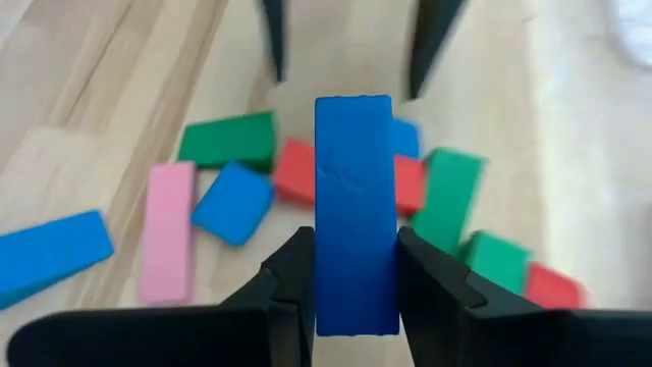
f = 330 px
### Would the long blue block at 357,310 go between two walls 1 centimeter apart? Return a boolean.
False

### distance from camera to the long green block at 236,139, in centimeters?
19.3 centimeters

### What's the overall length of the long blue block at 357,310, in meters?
0.072 meters

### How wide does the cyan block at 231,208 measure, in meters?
0.033 meters

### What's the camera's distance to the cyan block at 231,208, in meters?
0.175 meters

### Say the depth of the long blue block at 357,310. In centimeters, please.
9.7 centimeters

